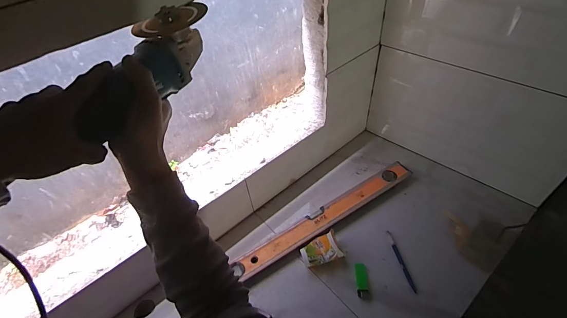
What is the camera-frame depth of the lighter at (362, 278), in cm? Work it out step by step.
Opposite edges: (359, 263), (362, 298)
True size across the view ≈ 8.0 cm
Size in pixels = sqrt((362 - 359)^2 + (298 - 263)^2) = 35 px
Focal length ≈ 300 px
Distance = focal length * true size / size in pixels = 300 * 8.0 / 35 = 68.6 cm
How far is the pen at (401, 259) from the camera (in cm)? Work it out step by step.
Opposite edges: (387, 230), (415, 293)
True size across the view ≈ 15.9 cm
Size in pixels = sqrt((415 - 387)^2 + (293 - 230)^2) = 69 px
Distance = focal length * true size / size in pixels = 300 * 15.9 / 69 = 69.1 cm
